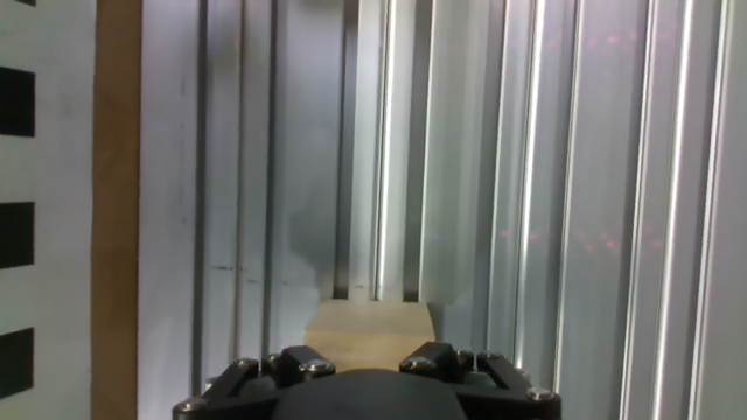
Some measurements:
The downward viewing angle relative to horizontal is 85°.
